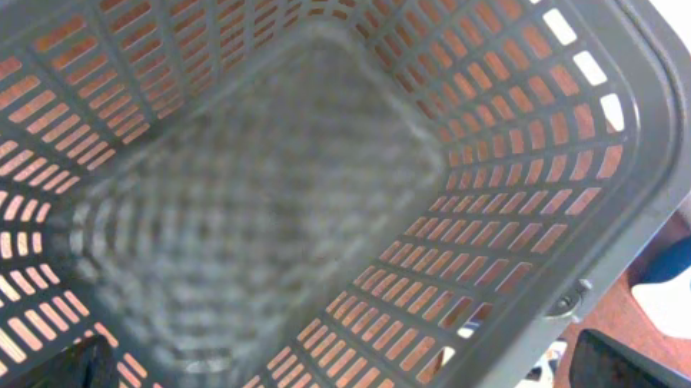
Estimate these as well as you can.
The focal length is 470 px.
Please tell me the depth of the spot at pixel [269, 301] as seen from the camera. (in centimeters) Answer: 44.6
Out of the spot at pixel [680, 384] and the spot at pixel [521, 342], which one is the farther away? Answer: spot at pixel [521, 342]
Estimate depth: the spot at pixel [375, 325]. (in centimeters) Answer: 37.2
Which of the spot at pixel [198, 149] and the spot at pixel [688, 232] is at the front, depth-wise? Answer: spot at pixel [198, 149]
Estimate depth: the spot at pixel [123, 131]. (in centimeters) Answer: 38.1
